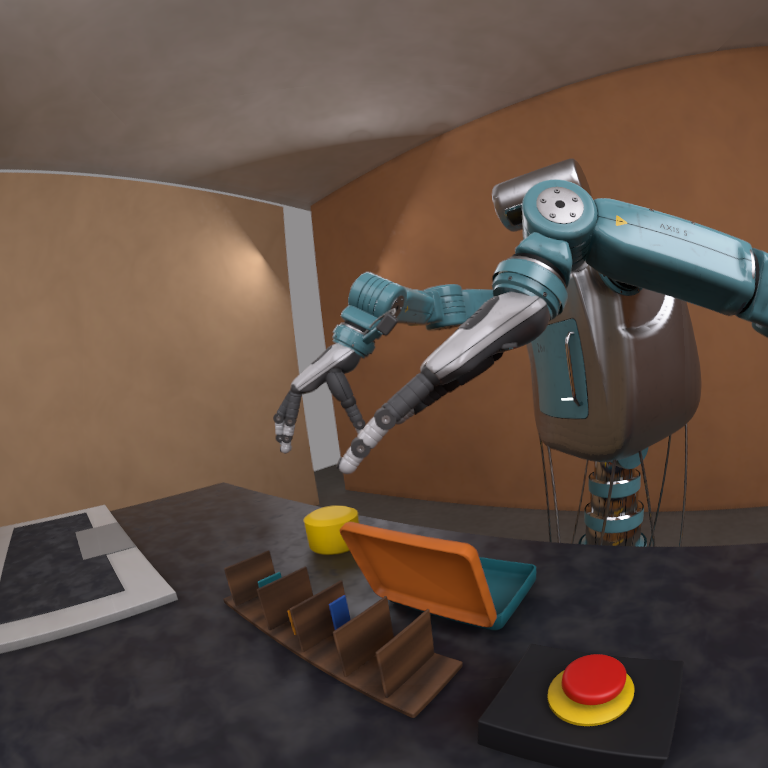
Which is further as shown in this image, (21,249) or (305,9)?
(21,249)

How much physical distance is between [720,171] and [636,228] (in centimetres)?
233.9

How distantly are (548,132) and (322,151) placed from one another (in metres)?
1.69

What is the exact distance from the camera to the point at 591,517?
0.74 m

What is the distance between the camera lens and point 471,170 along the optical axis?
7.959 ft

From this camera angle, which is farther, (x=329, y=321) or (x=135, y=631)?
(x=329, y=321)

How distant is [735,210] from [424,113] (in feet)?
6.99

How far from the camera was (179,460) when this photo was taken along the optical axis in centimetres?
232.5

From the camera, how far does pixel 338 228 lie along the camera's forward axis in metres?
3.32

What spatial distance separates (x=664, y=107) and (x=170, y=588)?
10.017 ft

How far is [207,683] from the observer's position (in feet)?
0.91

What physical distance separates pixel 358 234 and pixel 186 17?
2292mm

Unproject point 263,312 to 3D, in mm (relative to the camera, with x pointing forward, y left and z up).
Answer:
(2963, 974, 578)

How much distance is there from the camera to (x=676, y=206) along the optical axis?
159.9 cm

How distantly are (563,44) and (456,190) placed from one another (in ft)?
4.38

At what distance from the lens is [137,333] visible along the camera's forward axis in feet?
7.10

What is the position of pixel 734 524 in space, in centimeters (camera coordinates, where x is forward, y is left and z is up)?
(136.5, -190.6, -76.4)

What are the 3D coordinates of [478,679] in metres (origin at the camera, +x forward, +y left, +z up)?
(0.271, -0.086, -0.270)

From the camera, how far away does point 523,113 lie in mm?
2092

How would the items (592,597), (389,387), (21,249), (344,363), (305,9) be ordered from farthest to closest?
(389,387) → (21,249) → (305,9) → (344,363) → (592,597)

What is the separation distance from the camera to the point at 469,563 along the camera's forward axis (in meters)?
0.31

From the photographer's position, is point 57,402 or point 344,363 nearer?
point 344,363

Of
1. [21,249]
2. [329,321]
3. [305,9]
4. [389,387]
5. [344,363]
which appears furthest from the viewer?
[329,321]
